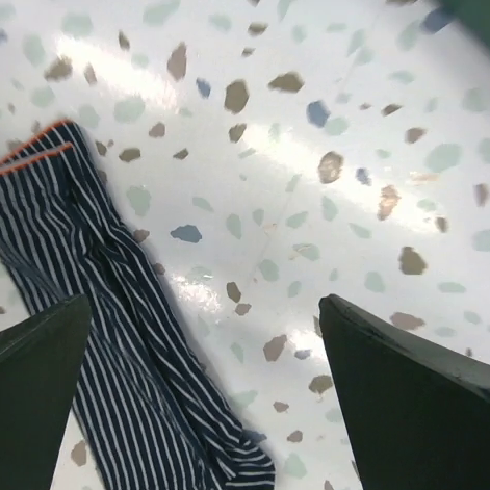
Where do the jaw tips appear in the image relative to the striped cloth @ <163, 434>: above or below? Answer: above
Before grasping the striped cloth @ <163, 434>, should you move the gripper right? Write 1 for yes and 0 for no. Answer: 0
